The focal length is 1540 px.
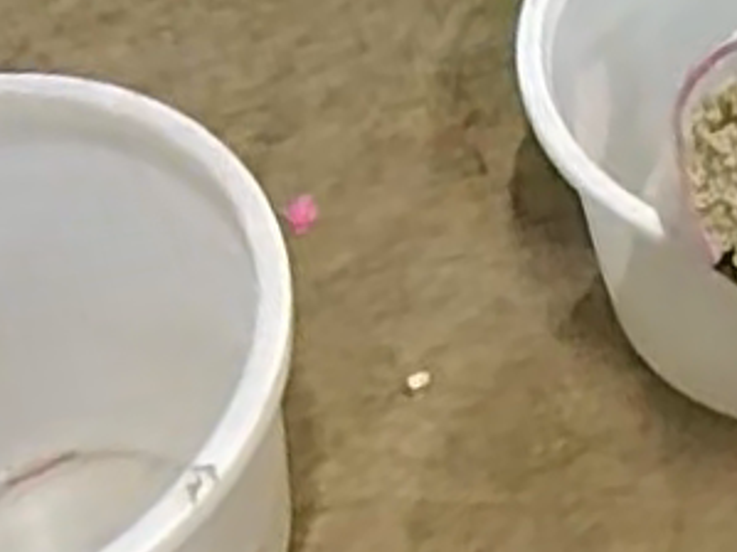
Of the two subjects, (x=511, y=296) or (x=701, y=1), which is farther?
(x=511, y=296)

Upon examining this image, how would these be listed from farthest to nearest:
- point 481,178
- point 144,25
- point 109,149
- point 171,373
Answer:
point 144,25 → point 481,178 → point 171,373 → point 109,149

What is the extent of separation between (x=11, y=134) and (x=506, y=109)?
2.165 ft

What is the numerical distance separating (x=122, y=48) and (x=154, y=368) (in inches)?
25.85

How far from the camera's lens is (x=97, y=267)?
1646mm

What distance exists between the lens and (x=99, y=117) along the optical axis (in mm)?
1459

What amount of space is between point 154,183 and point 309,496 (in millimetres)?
368

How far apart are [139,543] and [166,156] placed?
16.34 inches

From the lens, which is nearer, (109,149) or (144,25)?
(109,149)

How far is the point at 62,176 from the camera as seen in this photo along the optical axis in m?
1.58

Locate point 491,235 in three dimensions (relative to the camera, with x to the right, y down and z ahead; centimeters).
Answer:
(14.9, -4.9, 185.7)

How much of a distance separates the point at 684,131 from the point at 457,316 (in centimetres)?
63.6

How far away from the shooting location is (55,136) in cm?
154.3

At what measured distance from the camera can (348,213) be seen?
1.95m

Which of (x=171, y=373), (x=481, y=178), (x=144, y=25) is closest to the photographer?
(x=171, y=373)

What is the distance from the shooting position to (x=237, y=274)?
166.5 centimetres

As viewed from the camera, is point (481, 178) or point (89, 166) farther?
point (481, 178)

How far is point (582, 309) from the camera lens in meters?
1.78

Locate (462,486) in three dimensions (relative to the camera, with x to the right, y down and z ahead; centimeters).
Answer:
(10.0, 22.6, 164.4)

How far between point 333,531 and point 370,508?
0.04 m

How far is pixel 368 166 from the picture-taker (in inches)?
77.99

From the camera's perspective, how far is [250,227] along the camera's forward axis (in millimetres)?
1332

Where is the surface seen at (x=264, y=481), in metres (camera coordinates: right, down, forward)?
(-0.096, 0.194, 1.460)
